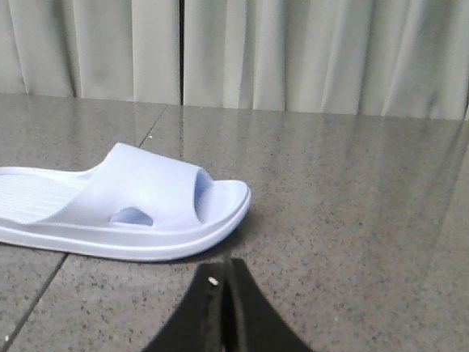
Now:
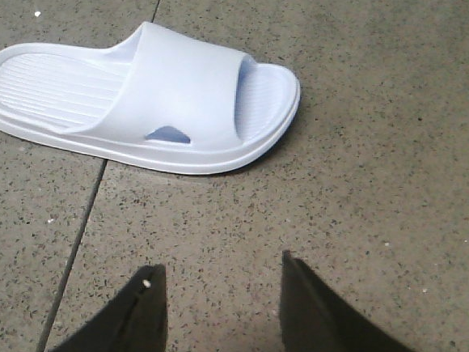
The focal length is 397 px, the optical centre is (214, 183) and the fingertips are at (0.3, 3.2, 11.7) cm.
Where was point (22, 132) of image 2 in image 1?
out of view
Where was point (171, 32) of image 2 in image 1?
[139, 150]
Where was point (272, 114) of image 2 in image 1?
[227, 208]
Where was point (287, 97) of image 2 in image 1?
[240, 196]
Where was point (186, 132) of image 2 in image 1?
[149, 212]
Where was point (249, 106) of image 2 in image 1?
[208, 207]
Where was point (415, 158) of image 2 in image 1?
[363, 248]
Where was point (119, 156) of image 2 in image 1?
[80, 245]
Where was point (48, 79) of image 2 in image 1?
[23, 191]
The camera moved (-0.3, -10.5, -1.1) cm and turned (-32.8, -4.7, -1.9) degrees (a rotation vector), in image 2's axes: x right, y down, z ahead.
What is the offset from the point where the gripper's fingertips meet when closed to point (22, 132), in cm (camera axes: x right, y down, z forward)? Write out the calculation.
Match in image 1: out of view, so can't triangulate
Depth by eye ~ 29.1 cm
Right of the camera ~ -13.9 cm
Down from the camera ~ -3.7 cm
From the fingertips = (right, down, depth) - fingertips = (-13.9, -3.7, 29.1) - (0.3, 3.2, 11.7) = (-14.2, -6.9, 17.4) cm
Is that point where the fingertips would close? no
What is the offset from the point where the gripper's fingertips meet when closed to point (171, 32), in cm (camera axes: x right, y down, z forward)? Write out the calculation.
Match in image 1: (139, 150)
Lens distortion: small
With the camera's turn undone = (139, 150) rotated by (32.8, 4.7, 1.9) degrees = (164, -123)
Parallax in y = -123 - 32 = -155 px
Pixels from centre = -123 - 183 = -306 px
Depth = (focal length * move down - pixels from centre * move ahead) / parallax = (397 * (-10.5) - (-306) * (-1.1)) / (-155) = (-4168.5 - 336.6) / (-155) = -4505.1 / (-155) = 29.1 cm
Right of the camera ~ -3.1 cm
Down from the camera ~ -10.9 cm
From the fingertips = (right, down, depth) - fingertips = (-3.1, -10.9, 29.1) - (0.3, 3.2, 11.7) = (-3.4, -14.1, 17.4) cm
Is that point where the fingertips would close? no
